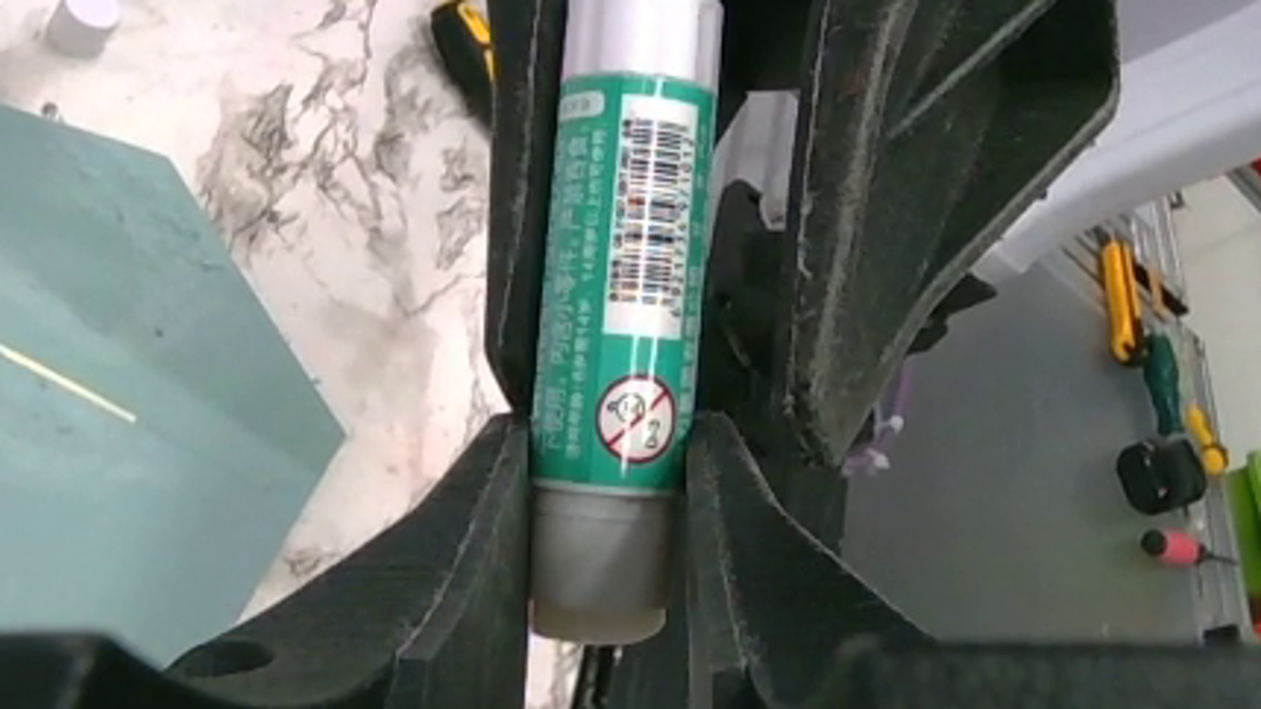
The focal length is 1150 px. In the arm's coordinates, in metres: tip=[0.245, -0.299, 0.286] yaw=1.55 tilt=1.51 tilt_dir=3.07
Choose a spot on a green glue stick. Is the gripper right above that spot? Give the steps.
Green glue stick: at (626, 265)
Going straight down, the gripper lands at: (611, 440)
Offset right in the image ≈ -0.014 m
Offset up in the image ≈ 0.009 m
Image right, in the arm's axes = (cos(yaw), sin(yaw)) = (cos(1.55), sin(1.55)) = (0.021, 1.000)
Image up, in the arm's axes = (-sin(yaw), cos(yaw)) = (-1.000, 0.021)
Move = offset right × image right + offset up × image up = -0.014 × (0.021, 1.000) + 0.009 × (-1.000, 0.021) = (-0.009, -0.014) m
New position = tip + move = (0.245, -0.299) + (-0.009, -0.014) = (0.236, -0.313) m
Length of the move = √((-0.009)² + (-0.014)²) = 0.017 m
Lined up (within 0.02 m)? 0.017 < 0.02, so yes
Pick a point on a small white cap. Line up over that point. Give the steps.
Small white cap: at (83, 19)
Going straight down, the gripper lands at: (611, 440)
Offset right in the image ≈ -0.064 m
Offset up in the image ≈ 0.250 m
Image right, in the arm's axes = (cos(yaw), sin(yaw)) = (cos(1.55), sin(1.55)) = (0.021, 1.000)
Image up, in the arm's axes = (-sin(yaw), cos(yaw)) = (-1.000, 0.021)
Move = offset right × image right + offset up × image up = -0.064 × (0.021, 1.000) + 0.250 × (-1.000, 0.021) = (-0.251, -0.059) m
New position = tip + move = (0.245, -0.299) + (-0.251, -0.059) = (-0.006, -0.358) m
Length of the move = √((-0.251)² + (-0.059)²) = 0.258 m
Lined up to begin with (within 0.02 m)? 0.258 ≥ 0.02, so no
